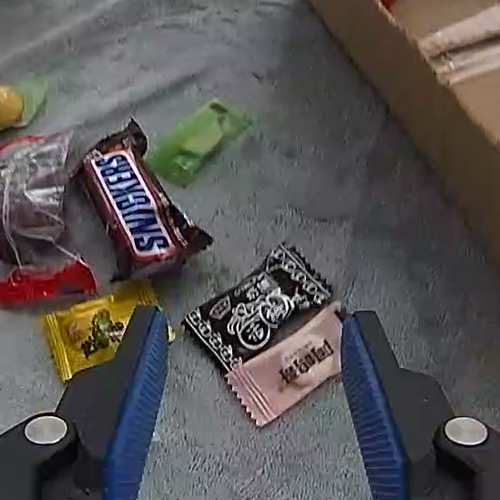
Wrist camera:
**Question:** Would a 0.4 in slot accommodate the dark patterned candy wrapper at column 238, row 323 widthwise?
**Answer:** No

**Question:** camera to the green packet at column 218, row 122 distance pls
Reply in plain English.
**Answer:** The green packet at column 218, row 122 sits about 9.9 in away.

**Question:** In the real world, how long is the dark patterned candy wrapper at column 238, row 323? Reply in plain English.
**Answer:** Estimated 1.9 in.

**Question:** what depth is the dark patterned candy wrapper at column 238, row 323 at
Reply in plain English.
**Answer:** 7.6 in from the camera.

